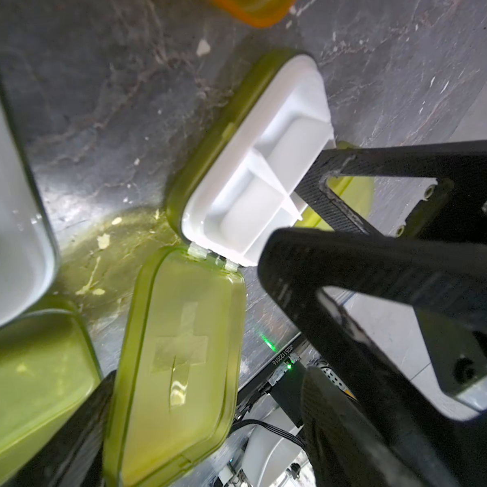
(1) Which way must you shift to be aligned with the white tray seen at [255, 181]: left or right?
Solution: Right.
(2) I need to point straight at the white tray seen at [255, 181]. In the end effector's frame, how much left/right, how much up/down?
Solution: Right: 1.5 centimetres, up: 5.9 centimetres.
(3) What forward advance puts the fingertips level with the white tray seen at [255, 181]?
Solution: 3.4 centimetres.
